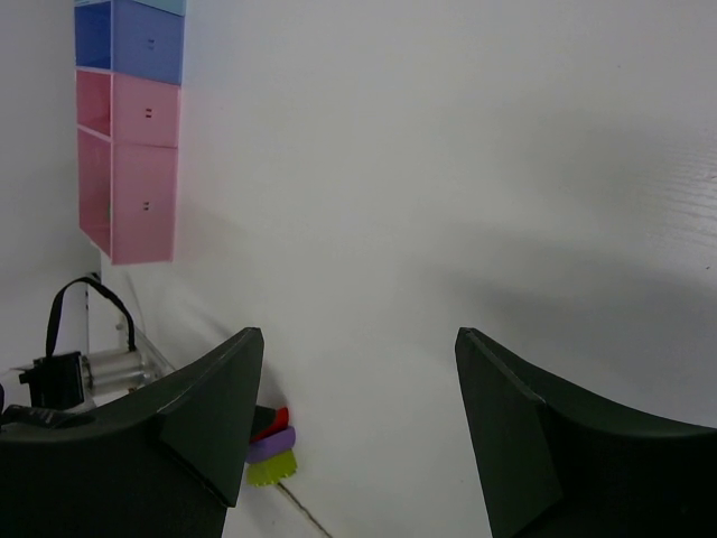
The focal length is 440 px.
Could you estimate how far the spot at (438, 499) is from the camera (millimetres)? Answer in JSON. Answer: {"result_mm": 304}
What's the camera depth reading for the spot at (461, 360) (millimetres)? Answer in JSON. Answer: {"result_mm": 145}
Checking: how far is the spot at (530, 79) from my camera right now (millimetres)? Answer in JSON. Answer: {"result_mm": 233}
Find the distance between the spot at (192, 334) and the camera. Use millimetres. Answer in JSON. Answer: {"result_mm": 570}
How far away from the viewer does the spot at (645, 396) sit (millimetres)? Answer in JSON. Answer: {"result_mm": 208}
